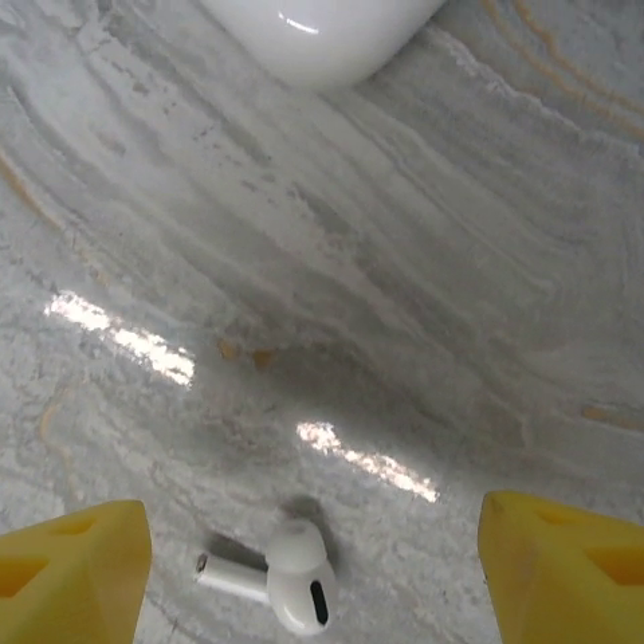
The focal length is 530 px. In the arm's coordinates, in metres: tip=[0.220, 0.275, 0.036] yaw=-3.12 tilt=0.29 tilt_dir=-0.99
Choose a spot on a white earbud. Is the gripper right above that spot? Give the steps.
White earbud: pixel (303, 591)
Where the gripper would land: (329, 464)
Error right in the image ≈ -0.003 m
Error up in the image ≈ -0.023 m
Image right, in the arm's axes = (cos(yaw), sin(yaw)) = (cos(-3.12), sin(-3.12)) = (-1.000, -0.022)
Image up, in the arm's axes = (-sin(yaw), cos(yaw)) = (0.022, -1.000)
Move = error right · image right + error up · image up = -0.003 · (-1.000, -0.022) + (-0.023) · (0.022, -1.000) = (0.002, 0.023) m
Goal = tip + move = (0.220, 0.275) + (0.002, 0.023) = (0.222, 0.298) m
Distance to move = √(0.002² + 0.023²) = 0.023 m
Lined up (within 0.02 m)? 0.023 ≥ 0.02, so no
